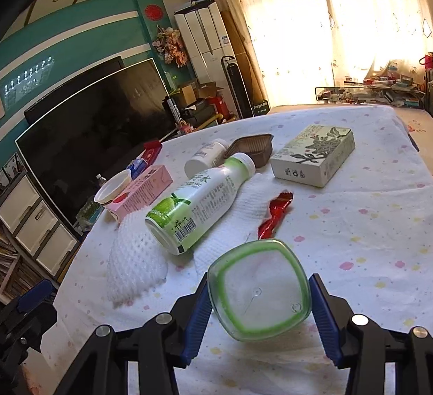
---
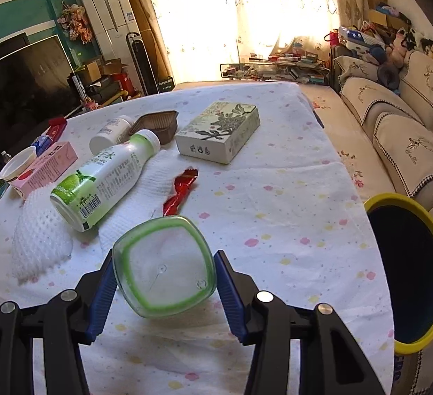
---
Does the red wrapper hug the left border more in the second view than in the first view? yes
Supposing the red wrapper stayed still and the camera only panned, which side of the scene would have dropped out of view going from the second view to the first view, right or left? right
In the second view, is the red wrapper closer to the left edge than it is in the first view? yes
